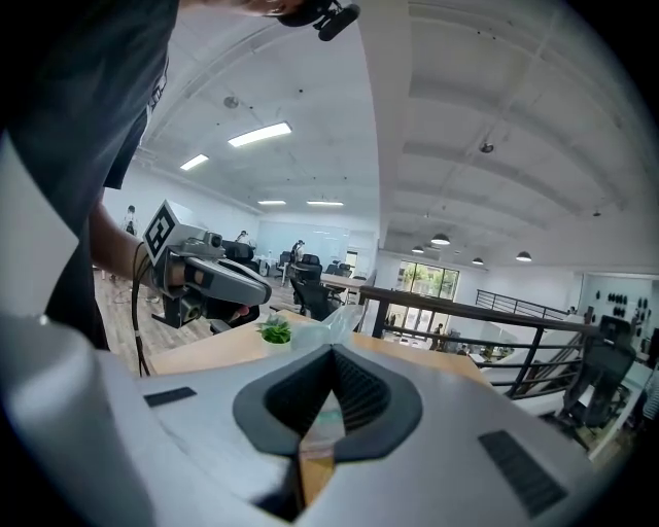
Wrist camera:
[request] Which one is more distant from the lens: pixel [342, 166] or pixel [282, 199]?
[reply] pixel [282, 199]
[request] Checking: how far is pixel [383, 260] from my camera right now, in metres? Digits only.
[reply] 6.16
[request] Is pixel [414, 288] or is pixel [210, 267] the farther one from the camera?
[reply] pixel [414, 288]
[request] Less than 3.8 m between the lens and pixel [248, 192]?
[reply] no
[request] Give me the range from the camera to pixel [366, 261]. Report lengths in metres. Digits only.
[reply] 5.42
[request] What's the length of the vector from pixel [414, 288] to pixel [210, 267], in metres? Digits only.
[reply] 6.83
